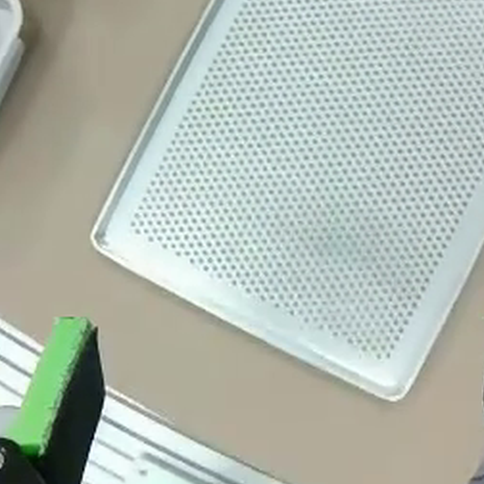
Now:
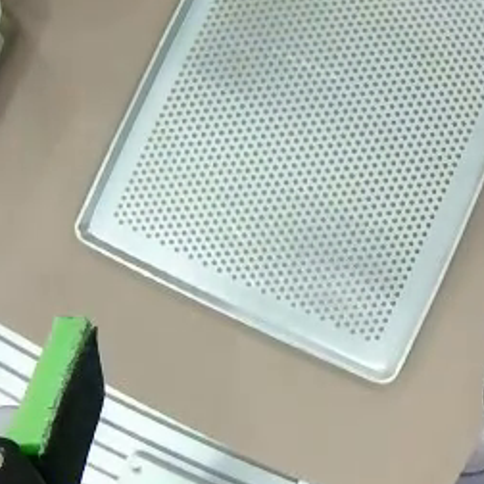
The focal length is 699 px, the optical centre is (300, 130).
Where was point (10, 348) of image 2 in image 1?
[22, 349]
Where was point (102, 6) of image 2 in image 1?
[125, 14]
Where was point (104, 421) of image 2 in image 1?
[110, 422]
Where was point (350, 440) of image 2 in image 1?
[357, 455]
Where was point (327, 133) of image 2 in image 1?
[347, 151]
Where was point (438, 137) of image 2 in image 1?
[458, 158]
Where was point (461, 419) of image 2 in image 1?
[468, 438]
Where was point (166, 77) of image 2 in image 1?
[187, 88]
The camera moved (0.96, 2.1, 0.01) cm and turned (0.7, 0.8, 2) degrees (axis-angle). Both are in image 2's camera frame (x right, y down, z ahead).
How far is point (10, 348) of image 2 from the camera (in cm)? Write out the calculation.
Same point in image 1: (22, 349)
Lens distortion: too large to triangulate
Depth ≈ 73.1 cm
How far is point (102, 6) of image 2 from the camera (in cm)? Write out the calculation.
Same point in image 1: (125, 14)
Lens distortion: too large to triangulate
Depth ≈ 62.7 cm
